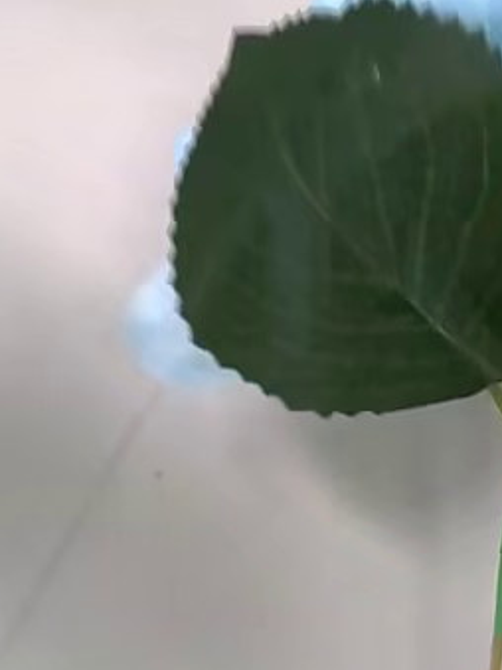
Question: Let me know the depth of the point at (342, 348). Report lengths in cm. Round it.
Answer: I'd say 16 centimeters.

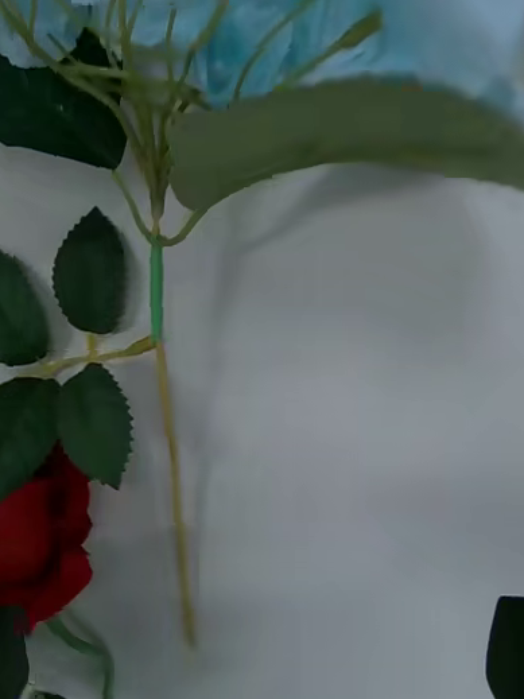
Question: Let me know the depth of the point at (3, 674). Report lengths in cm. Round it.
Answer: I'd say 9 centimeters.

